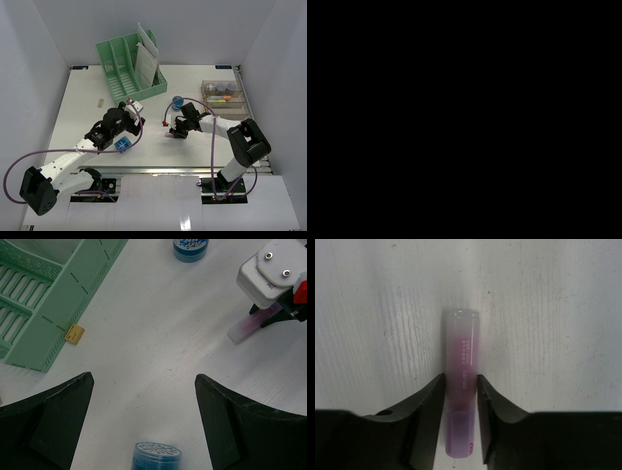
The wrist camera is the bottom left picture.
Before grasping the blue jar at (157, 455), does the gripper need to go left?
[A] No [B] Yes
[A] No
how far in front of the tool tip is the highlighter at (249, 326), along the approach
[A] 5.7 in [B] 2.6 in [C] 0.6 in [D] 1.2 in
[A] 5.7 in
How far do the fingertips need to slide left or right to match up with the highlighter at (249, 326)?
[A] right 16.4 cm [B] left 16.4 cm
[A] right 16.4 cm
